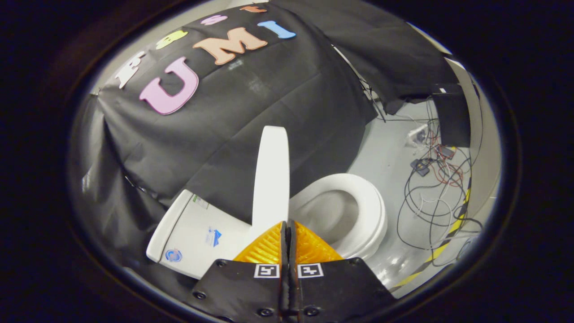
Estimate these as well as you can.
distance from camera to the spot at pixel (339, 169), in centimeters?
92.7 centimeters
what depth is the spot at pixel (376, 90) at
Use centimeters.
91.1 centimeters
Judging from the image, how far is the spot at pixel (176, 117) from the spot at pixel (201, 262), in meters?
0.671 meters
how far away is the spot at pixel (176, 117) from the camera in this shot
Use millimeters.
489 millimeters
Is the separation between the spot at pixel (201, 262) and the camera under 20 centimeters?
Nope
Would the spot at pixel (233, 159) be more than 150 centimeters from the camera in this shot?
Nope
